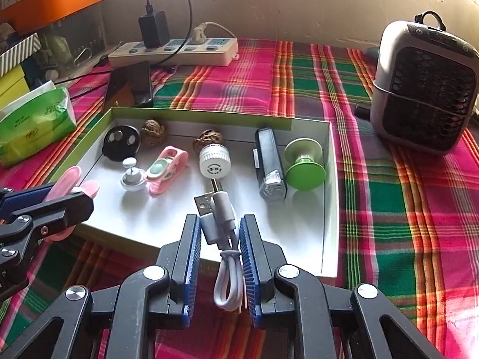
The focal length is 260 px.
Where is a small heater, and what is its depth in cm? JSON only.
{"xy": [428, 73], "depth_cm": 17.1}
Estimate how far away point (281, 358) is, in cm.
12.2
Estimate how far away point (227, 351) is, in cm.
13.0
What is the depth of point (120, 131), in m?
0.255
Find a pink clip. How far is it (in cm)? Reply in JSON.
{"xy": [171, 162], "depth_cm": 22.8}
